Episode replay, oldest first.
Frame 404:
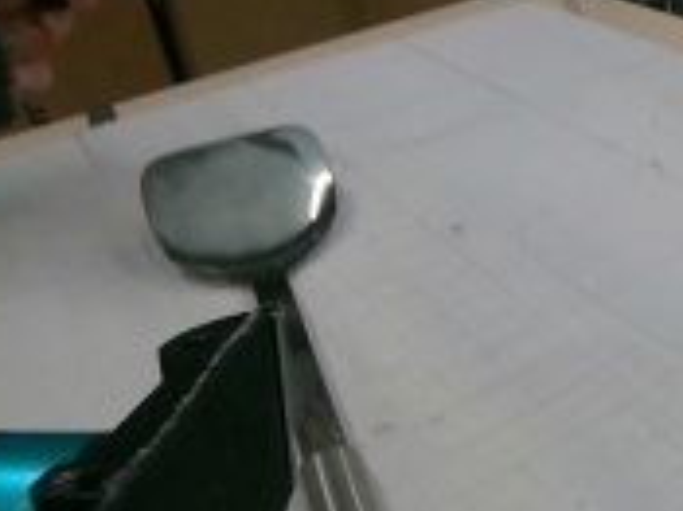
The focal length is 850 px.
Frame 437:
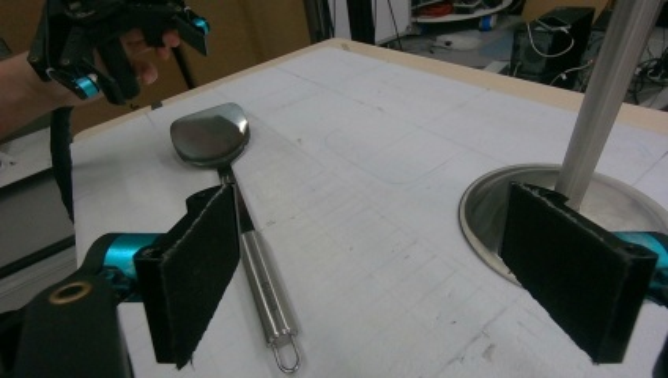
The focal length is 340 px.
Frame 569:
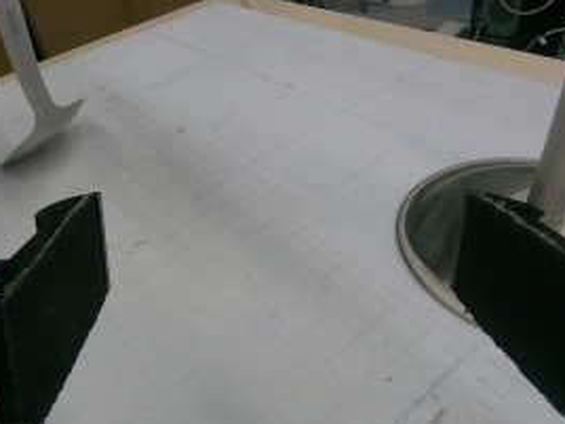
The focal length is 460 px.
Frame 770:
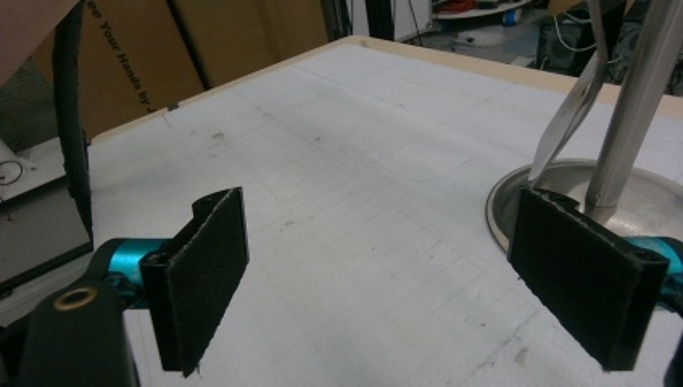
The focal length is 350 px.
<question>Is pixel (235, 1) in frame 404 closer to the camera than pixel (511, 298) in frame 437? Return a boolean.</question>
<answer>False</answer>
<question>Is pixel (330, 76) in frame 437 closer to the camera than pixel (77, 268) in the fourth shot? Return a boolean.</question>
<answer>True</answer>
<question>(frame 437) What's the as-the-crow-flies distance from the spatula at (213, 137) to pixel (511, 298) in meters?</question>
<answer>0.360 metres</answer>
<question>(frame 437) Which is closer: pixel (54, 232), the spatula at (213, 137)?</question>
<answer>The spatula at (213, 137)</answer>
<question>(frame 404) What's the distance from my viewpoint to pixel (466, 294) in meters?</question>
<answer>0.381 metres</answer>
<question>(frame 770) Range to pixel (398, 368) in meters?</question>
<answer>0.197 metres</answer>
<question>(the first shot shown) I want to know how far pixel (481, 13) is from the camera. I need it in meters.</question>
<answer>0.729 metres</answer>
